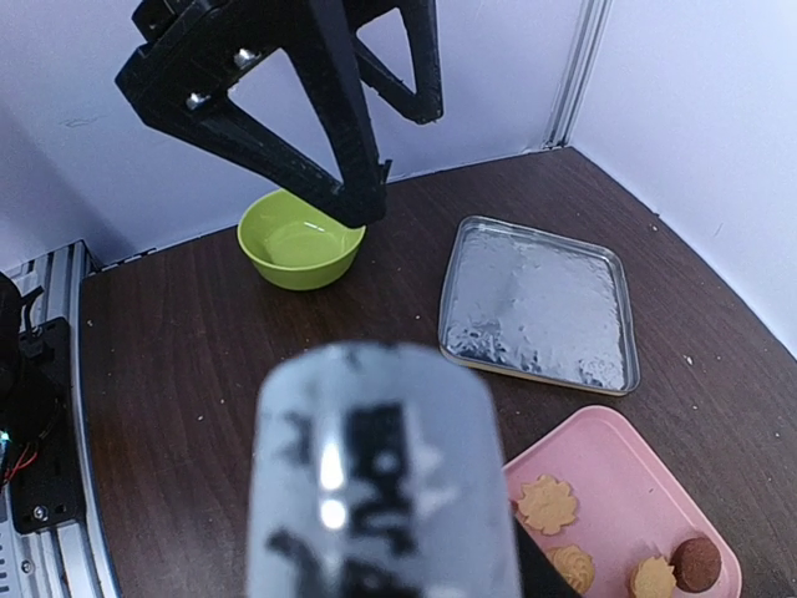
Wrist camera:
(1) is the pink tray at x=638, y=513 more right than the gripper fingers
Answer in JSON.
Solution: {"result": true}
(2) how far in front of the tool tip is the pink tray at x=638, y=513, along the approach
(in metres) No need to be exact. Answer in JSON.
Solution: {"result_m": 0.11}
